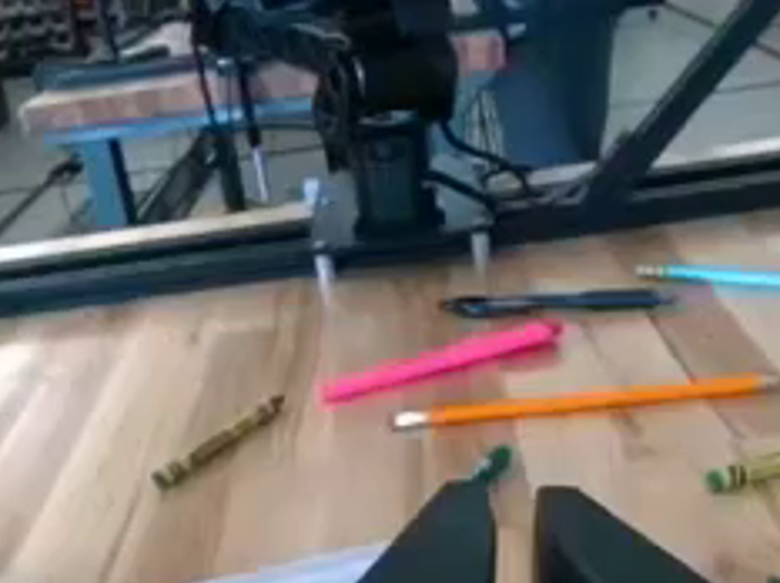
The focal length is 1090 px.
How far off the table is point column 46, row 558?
0.0 cm

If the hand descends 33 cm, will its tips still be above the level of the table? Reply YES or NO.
NO

